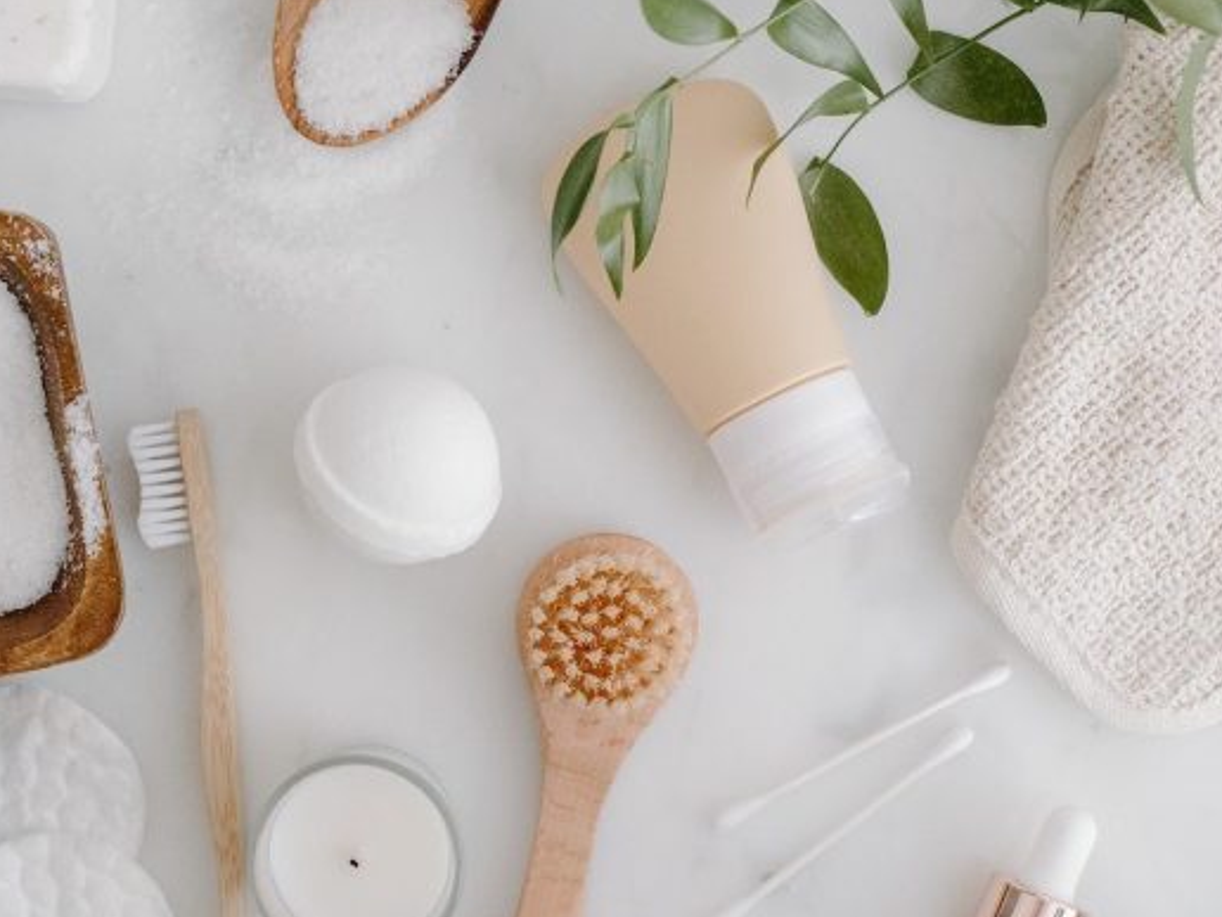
camera to the beige squeeze bottle distance pls
Answer:
about 597 mm
What's the distance from my viewpoint to the bamboo toothbrush?
Answer:
about 618 mm
How far does the point at (100, 216) lie from the point of view of this shot?
Answer:
about 628 mm
So how far away from us is the point at (235, 558) in this picture?
Answer:
about 630 mm
